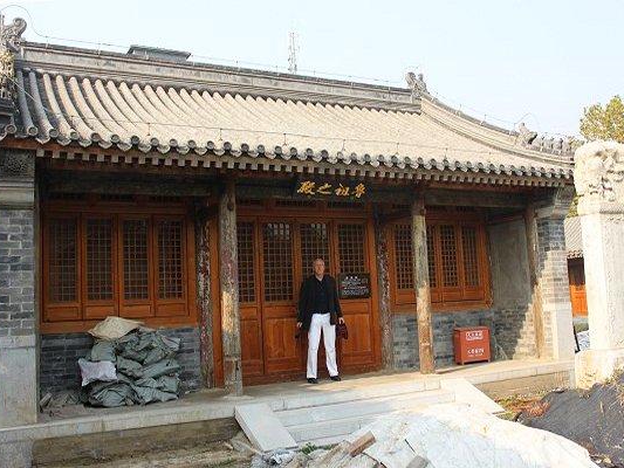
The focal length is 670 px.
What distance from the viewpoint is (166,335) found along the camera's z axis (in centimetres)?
832

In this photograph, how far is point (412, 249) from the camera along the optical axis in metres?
9.47

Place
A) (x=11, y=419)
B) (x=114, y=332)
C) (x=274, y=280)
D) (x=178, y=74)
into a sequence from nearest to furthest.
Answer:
(x=11, y=419)
(x=114, y=332)
(x=274, y=280)
(x=178, y=74)

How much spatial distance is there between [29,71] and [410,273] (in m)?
6.27

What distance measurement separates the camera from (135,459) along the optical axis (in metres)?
6.52

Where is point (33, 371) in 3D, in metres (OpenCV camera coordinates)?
(-2.68, 1.33, 6.47)

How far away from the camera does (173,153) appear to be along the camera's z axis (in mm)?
6773

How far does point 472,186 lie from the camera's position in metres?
9.15

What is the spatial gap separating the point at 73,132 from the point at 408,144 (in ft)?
15.6

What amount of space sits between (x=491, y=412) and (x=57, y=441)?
181 inches

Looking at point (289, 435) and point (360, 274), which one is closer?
point (289, 435)

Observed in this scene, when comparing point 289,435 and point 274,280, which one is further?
point 274,280

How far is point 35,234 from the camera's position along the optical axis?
23.2 feet

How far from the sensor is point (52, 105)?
27.0ft

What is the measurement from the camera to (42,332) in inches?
303

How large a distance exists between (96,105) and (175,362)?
3552mm

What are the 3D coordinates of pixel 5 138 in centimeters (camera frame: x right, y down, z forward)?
(-277, -86, 608)

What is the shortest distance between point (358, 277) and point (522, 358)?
290 cm

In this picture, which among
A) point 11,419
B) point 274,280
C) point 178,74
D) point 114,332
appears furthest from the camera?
point 178,74

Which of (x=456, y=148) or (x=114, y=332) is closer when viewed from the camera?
(x=114, y=332)

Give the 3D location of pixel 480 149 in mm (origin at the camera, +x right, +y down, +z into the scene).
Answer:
(2553, -1285, 10084)

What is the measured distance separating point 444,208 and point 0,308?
648 centimetres

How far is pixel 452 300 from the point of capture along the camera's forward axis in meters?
10.4
